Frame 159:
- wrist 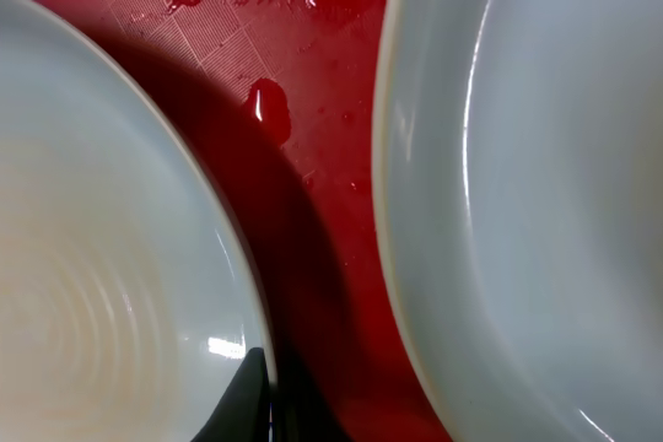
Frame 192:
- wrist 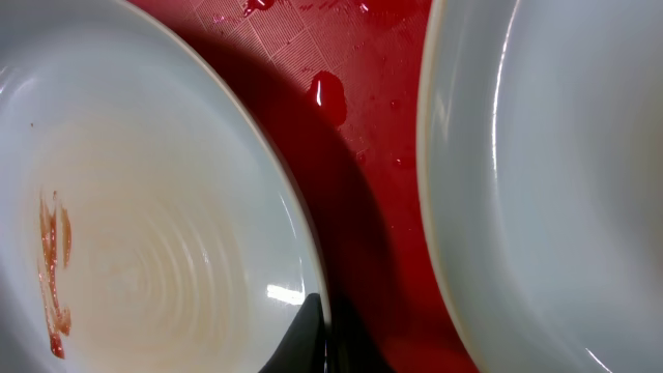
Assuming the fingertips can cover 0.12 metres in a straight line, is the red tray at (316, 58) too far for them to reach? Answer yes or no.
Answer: no
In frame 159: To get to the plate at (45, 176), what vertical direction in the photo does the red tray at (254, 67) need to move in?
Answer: down
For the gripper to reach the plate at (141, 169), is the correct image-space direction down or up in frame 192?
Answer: up
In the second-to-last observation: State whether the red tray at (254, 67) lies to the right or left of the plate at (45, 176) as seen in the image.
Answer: right
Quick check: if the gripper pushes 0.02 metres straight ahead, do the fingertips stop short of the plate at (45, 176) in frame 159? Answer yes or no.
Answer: yes
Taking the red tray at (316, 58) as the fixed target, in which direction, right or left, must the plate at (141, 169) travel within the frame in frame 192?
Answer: right
